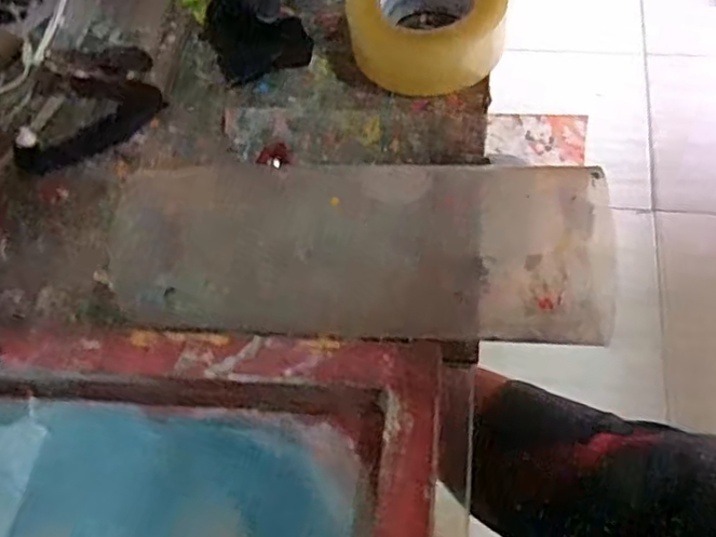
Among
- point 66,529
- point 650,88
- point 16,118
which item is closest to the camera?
point 66,529

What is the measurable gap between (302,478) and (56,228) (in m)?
0.279

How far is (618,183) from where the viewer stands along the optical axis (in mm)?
1225

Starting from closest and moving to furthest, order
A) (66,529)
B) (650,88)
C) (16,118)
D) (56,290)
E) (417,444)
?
1. (417,444)
2. (66,529)
3. (56,290)
4. (16,118)
5. (650,88)

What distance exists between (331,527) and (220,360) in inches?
4.62

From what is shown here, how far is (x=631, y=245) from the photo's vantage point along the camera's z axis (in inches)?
46.89

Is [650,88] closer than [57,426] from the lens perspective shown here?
No

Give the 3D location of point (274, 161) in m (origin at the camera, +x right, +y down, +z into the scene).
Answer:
(-0.065, -0.086, 0.560)

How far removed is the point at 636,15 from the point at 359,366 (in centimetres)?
130.4

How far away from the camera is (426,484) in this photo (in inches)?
15.33

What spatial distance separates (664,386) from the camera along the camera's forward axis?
1083mm

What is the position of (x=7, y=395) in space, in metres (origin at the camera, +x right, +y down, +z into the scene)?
(-0.229, 0.082, 0.489)

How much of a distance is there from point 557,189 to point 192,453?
0.287 m

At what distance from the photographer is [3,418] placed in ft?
1.585

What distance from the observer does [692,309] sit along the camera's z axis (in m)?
1.137

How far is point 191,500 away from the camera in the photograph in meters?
0.442

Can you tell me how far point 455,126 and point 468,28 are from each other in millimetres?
87

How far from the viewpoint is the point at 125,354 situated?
17.62 inches

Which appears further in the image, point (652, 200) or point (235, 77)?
point (652, 200)

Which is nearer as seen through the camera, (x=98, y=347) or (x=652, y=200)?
(x=98, y=347)

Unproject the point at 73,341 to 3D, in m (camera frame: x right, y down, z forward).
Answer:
(-0.177, 0.045, 0.462)

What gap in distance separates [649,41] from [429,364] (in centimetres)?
122.9

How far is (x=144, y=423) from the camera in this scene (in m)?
0.467
